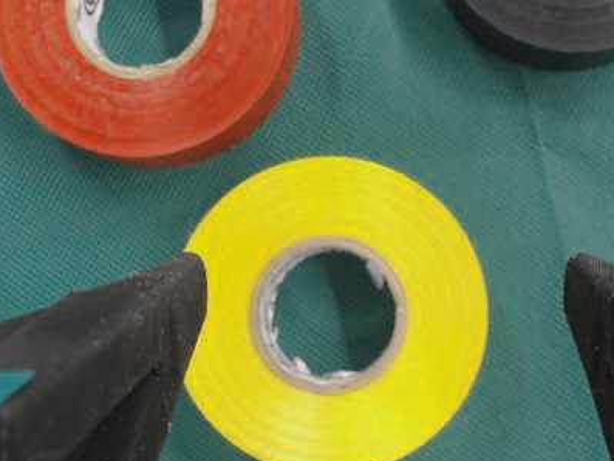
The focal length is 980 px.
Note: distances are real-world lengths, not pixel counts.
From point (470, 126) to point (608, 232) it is 1.7 inches.
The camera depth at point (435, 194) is 9.6 inches.
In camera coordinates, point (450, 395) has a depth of 8.8 inches.
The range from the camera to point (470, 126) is 9.7 inches.
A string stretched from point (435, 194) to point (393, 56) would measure 1.4 inches.
